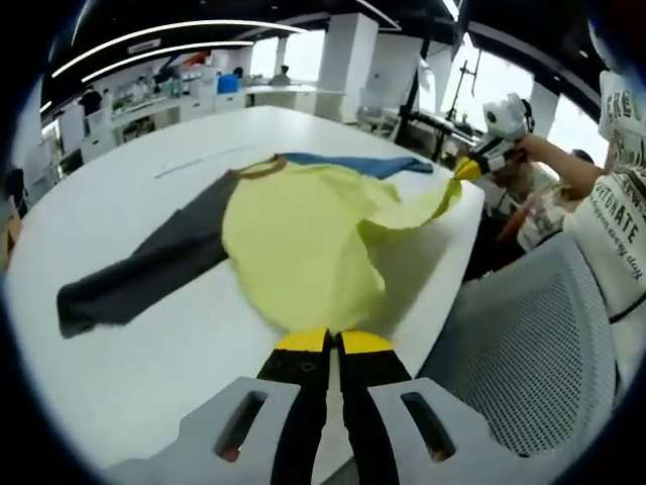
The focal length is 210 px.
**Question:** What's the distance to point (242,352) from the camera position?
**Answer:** Roughly 0.158 m.

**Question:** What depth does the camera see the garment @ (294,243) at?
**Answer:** Roughly 0.265 m.

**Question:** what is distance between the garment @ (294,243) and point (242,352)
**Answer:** Roughly 0.146 m.

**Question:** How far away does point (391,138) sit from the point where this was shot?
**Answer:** Roughly 2.140 m.

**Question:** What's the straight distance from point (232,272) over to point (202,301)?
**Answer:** Roughly 0.050 m.

